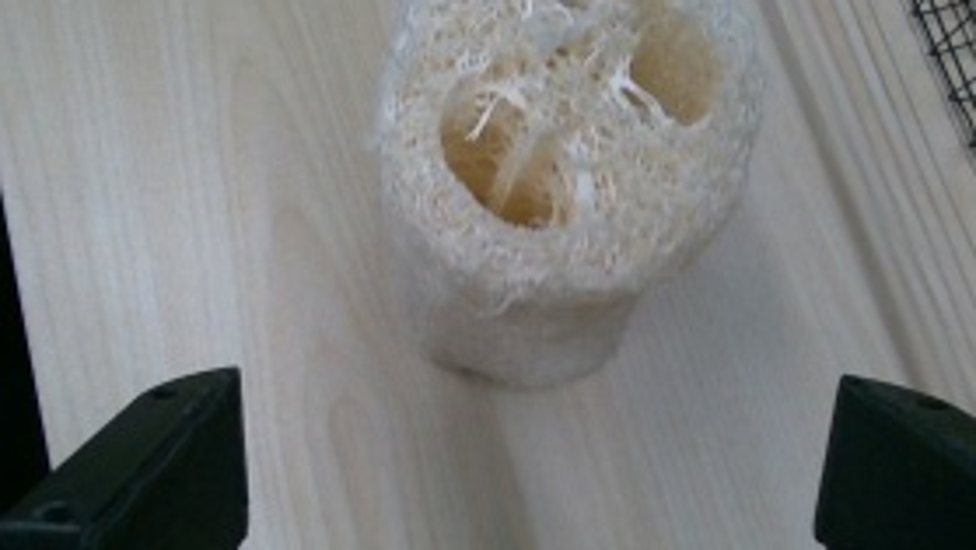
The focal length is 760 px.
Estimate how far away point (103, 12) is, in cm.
20.1
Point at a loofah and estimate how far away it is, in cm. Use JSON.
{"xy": [568, 117], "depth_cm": 11.3}
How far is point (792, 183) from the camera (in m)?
0.195
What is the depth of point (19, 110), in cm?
19.5
